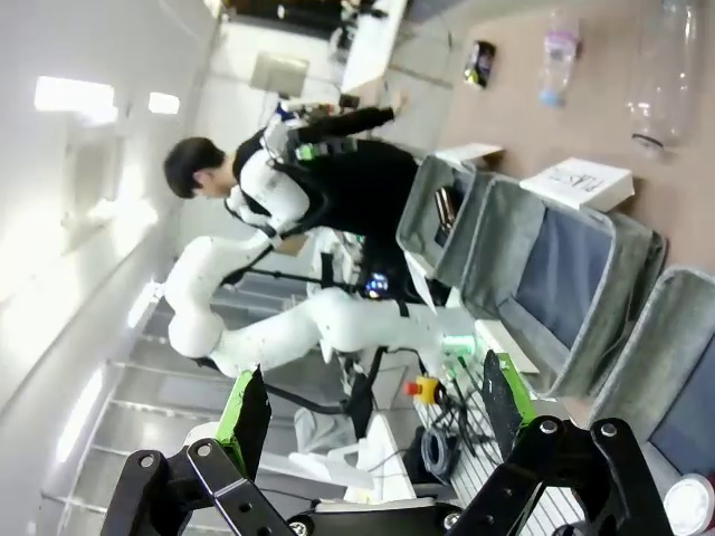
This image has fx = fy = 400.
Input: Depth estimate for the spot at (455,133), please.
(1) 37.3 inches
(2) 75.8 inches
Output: 1
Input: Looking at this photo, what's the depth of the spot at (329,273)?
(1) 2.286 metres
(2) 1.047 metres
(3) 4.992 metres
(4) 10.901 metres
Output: 1
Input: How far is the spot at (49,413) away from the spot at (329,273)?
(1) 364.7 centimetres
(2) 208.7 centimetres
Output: 2
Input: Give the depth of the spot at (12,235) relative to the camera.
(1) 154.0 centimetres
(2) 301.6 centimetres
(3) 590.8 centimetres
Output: 1
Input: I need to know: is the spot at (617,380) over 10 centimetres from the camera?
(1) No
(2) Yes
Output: 2
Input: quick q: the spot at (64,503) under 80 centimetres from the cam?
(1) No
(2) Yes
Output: 1
